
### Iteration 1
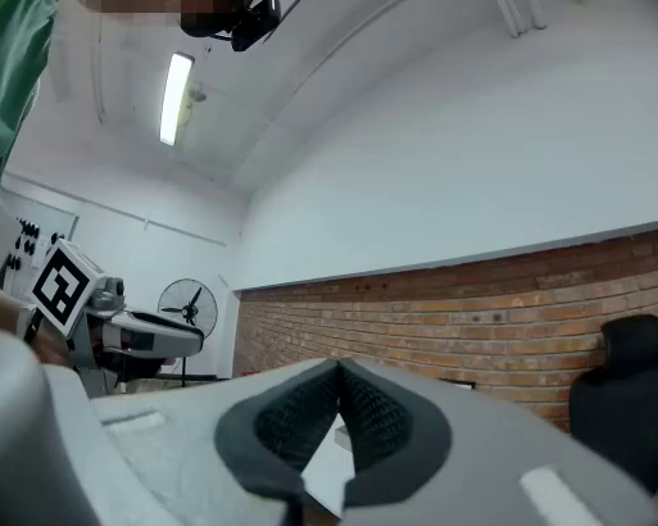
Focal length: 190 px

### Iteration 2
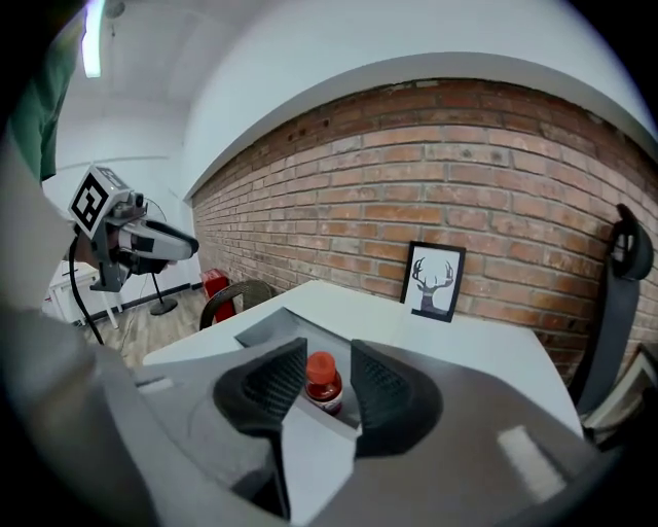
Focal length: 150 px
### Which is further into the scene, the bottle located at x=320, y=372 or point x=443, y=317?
point x=443, y=317

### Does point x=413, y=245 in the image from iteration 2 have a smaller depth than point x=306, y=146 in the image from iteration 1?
Yes

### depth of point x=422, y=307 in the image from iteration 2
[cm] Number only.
38.8

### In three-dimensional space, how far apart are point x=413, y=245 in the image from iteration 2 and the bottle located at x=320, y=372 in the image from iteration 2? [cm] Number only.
39.1

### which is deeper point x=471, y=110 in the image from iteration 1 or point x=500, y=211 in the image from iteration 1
point x=471, y=110 in the image from iteration 1

